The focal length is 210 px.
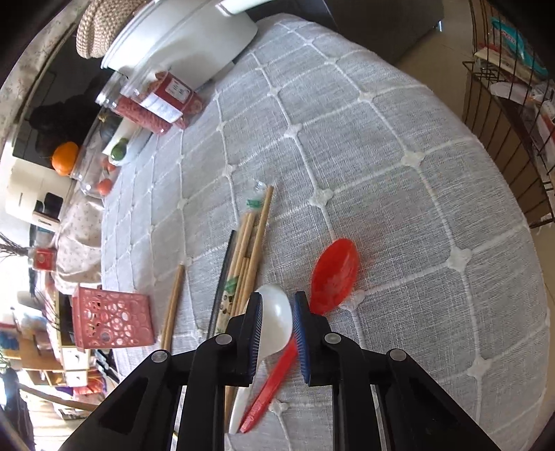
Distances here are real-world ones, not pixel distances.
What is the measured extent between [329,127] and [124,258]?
345 millimetres

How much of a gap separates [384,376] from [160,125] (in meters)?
0.402

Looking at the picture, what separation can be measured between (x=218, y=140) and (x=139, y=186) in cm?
18.8

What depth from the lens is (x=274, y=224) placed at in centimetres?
15.9

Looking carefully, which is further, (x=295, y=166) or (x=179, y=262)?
(x=179, y=262)

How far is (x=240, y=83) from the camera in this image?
215 millimetres

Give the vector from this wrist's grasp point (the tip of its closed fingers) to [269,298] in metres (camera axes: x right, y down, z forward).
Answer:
(-0.007, -0.002, 0.005)

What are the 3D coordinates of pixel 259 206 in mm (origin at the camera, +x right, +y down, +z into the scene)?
(-15, -30, 167)

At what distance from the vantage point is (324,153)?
5.80 inches

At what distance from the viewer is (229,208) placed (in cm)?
18.6

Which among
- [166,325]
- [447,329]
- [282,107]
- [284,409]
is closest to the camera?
[447,329]

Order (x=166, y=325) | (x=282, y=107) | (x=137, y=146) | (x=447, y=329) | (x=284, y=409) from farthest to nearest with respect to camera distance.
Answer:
(x=137, y=146), (x=166, y=325), (x=282, y=107), (x=284, y=409), (x=447, y=329)

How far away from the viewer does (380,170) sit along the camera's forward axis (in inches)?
4.93

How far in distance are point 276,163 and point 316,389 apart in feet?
0.576

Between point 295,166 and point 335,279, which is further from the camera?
point 295,166

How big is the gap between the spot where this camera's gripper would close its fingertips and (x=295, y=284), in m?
0.020

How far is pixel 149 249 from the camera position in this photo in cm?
24.6

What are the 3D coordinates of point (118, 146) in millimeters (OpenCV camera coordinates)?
(-270, -163, 256)

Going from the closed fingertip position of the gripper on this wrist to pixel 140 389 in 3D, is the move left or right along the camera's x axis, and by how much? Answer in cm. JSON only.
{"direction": "left", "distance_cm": 4.9}

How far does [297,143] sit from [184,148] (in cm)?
17.2

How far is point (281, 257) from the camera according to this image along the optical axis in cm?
15.2

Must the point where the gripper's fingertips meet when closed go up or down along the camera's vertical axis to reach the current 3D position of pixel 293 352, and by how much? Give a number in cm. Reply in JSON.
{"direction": "down", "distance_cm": 3.4}

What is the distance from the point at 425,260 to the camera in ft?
0.340

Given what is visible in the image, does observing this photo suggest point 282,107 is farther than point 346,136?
Yes

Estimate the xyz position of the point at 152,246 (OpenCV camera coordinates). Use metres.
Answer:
(-0.164, 0.004, 0.242)

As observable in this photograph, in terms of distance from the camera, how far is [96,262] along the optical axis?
1.823 ft

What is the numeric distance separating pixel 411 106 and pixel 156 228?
0.303 m
